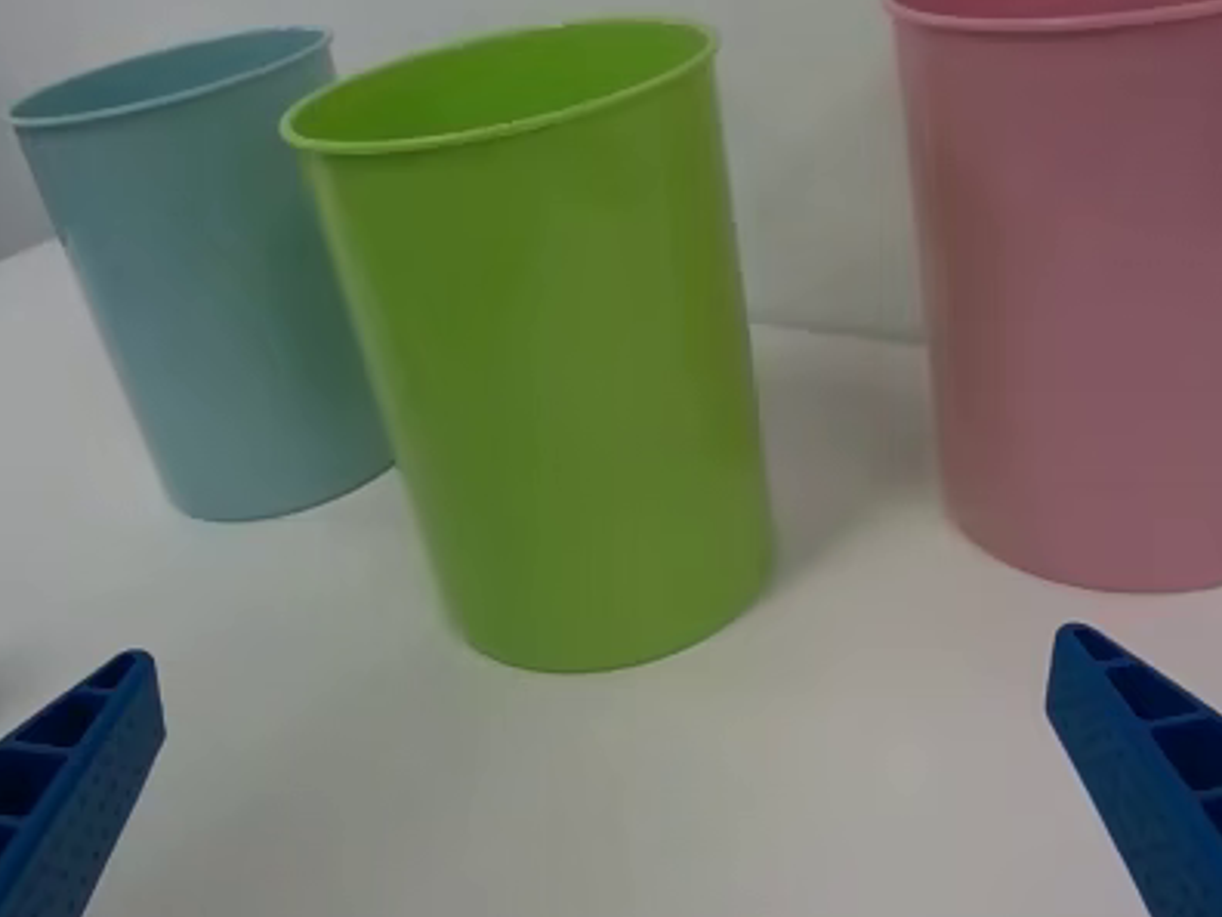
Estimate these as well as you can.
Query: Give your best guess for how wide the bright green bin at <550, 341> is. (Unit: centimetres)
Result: 13.9 centimetres, roughly.
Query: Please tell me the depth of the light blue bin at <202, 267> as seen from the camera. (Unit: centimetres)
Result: It's roughly 55.7 centimetres from the lens.
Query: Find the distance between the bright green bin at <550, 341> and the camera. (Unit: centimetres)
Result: Somewhere near 40.2 centimetres.
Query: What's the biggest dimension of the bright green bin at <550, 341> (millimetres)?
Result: Best guess, 262 millimetres.
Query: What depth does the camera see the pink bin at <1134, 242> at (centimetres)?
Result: It's roughly 36.9 centimetres from the lens.
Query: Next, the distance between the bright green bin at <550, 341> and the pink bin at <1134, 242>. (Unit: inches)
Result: About 7.3 inches, straight-line.
